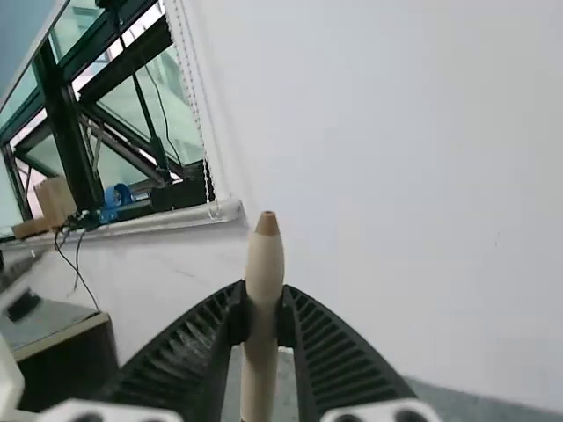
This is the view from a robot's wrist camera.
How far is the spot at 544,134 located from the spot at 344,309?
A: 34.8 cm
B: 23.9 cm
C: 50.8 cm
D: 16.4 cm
A
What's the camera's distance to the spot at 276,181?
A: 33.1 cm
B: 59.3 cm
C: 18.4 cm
B
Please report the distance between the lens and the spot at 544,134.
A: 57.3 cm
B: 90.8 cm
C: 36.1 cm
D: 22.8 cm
C
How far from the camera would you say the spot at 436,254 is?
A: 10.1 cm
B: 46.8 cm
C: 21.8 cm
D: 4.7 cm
B
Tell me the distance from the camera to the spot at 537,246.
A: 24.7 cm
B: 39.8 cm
B
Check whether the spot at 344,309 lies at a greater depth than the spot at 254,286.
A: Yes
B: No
A
